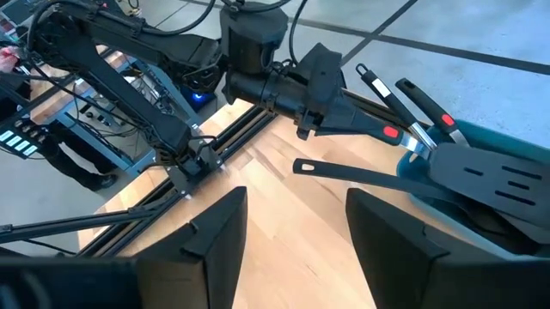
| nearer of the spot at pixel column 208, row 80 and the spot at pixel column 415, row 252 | spot at pixel column 415, row 252 |
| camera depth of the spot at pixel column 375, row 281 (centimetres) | 8.4 |
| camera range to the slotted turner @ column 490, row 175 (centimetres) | 36.8 |
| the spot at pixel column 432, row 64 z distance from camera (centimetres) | 172.8 |
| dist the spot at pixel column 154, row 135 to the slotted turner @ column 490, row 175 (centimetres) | 56.1 |
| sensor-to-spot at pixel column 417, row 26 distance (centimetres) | 200.8 |
